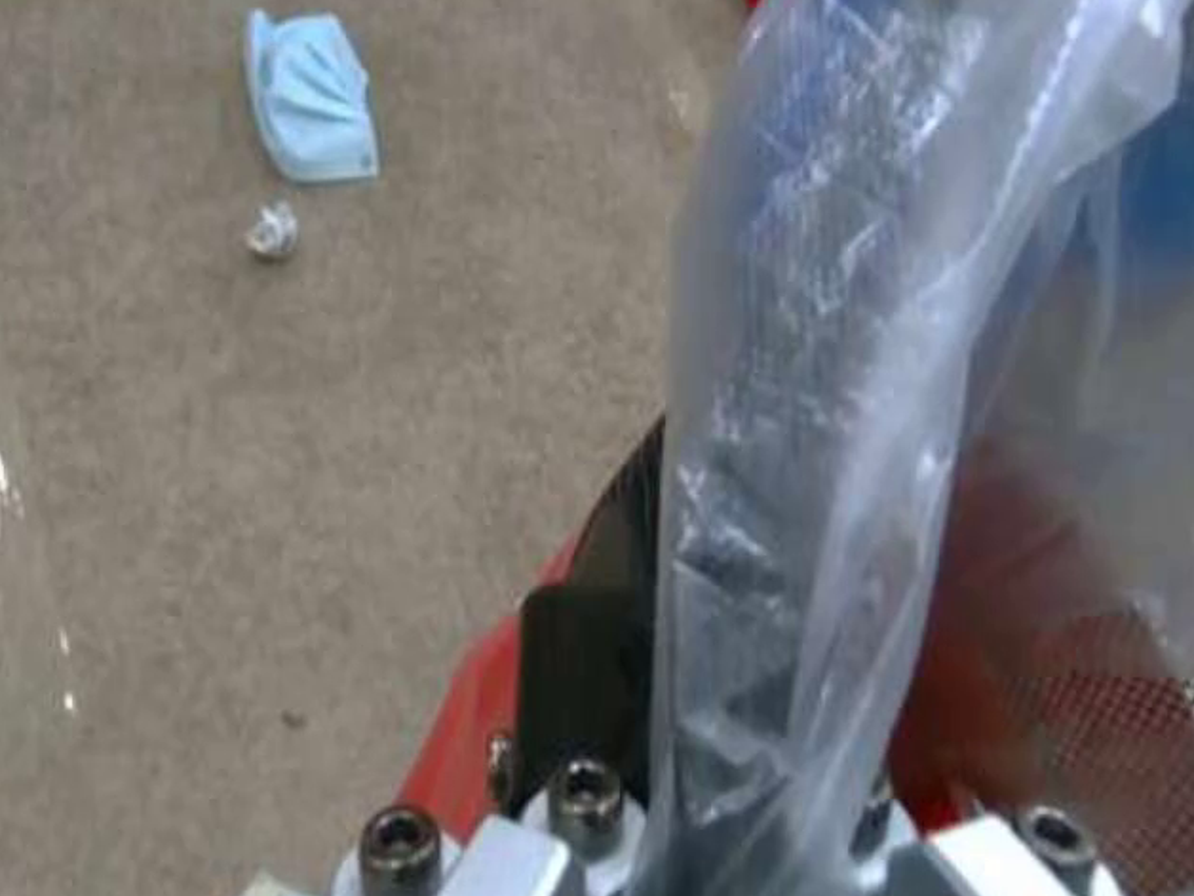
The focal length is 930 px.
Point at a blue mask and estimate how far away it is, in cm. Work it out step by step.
Position in the image: (305, 78)
Opposite edges: (251, 102), (366, 86)
Span in pixels = √((366 − 251)² + (102 − 86)²) = 116 px
Real span ≈ 8.0 cm
Depth = focal length × real span / span in pixels = 930 × 8.0 / 116 = 64.1 cm
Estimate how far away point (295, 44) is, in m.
0.625
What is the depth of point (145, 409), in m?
0.538
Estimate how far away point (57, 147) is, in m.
0.600
